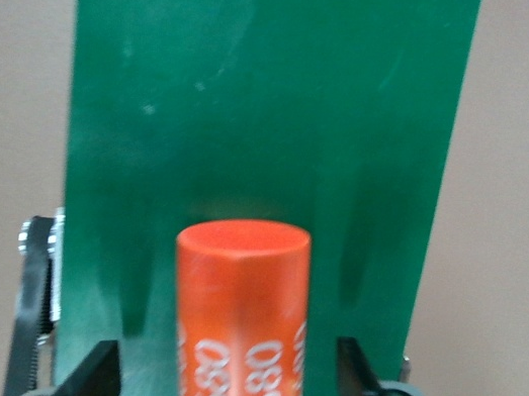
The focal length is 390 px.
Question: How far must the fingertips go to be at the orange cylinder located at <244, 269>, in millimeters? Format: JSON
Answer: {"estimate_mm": 68}

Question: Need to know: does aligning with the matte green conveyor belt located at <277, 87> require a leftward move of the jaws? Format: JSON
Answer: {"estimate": false}

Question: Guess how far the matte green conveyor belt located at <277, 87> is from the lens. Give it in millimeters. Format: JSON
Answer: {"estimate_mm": 147}

